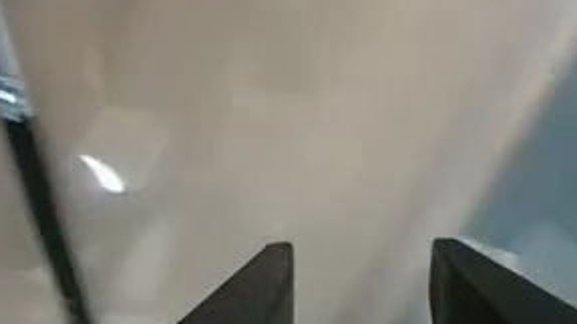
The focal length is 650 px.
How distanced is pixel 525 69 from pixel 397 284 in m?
0.066

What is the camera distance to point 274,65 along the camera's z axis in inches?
5.54

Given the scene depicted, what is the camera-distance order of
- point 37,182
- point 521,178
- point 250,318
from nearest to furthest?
point 250,318 < point 37,182 < point 521,178

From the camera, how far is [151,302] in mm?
165

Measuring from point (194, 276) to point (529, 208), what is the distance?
0.294 ft

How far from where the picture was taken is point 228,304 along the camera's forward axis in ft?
0.263

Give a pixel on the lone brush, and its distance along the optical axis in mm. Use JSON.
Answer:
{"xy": [17, 127], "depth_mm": 137}

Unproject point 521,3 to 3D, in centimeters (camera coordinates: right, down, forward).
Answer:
(5.2, -3.6, 14.4)

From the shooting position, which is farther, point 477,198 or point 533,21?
point 477,198

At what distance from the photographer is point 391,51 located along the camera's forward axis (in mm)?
144

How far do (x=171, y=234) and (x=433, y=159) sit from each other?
0.216ft

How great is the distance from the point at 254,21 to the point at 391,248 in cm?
7.1

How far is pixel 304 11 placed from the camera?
0.447 ft

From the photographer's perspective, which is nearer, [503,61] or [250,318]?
[250,318]

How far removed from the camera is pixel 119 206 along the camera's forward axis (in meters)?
0.150

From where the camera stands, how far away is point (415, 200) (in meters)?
0.164

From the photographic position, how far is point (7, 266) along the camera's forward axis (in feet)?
0.500

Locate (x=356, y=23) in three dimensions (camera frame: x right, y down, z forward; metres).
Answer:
(0.015, -0.030, 0.139)
